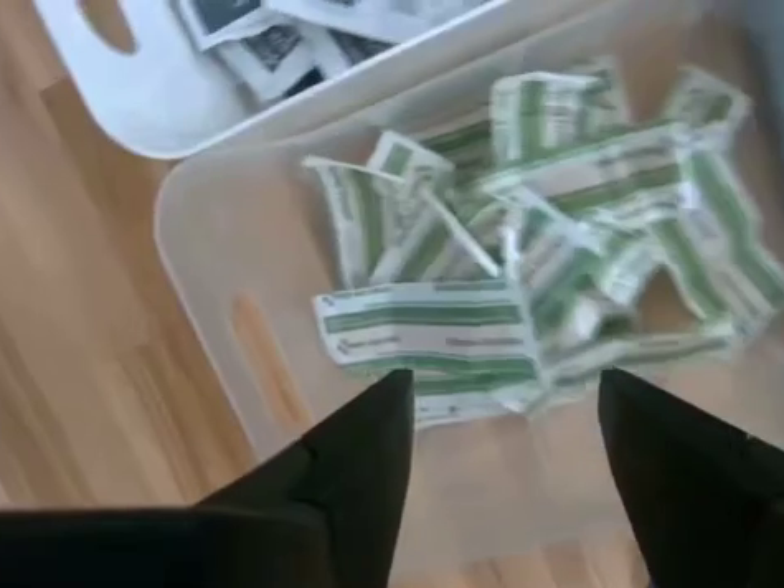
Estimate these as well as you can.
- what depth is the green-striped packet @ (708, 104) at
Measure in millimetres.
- About 178 mm
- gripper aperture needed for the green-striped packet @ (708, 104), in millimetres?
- About 24 mm
